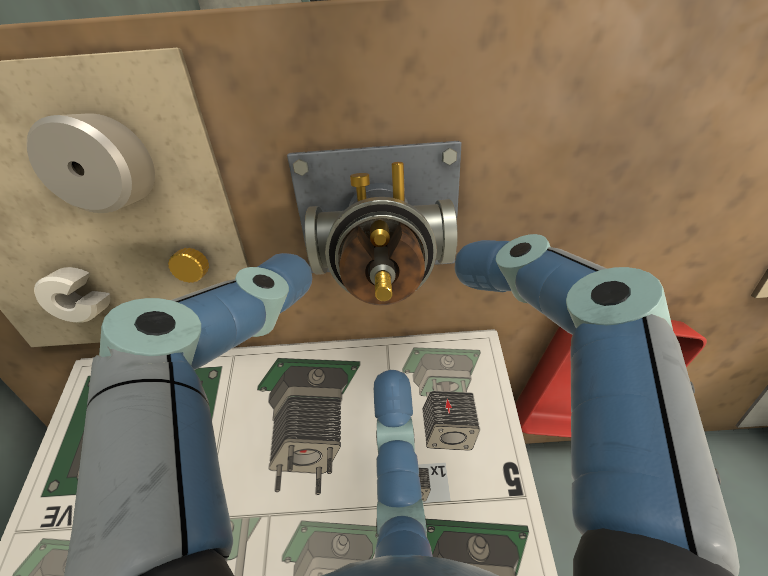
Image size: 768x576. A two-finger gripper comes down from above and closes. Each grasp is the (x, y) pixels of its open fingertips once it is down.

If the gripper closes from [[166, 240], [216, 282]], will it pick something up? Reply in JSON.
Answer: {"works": true}

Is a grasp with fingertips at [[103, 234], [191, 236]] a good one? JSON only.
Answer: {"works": false, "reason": "misses"}

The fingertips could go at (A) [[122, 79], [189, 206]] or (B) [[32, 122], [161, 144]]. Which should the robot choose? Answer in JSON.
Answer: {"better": "B", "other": "slips"}

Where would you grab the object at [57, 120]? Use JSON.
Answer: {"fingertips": [[64, 94], [139, 217]]}

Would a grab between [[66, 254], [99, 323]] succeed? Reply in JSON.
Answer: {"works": true}

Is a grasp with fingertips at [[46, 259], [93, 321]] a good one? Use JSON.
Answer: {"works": true}

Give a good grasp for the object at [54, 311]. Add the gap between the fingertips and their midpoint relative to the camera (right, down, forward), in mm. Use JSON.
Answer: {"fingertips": [[40, 261], [112, 320]], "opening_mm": 67, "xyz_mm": [-262, 4, 273]}

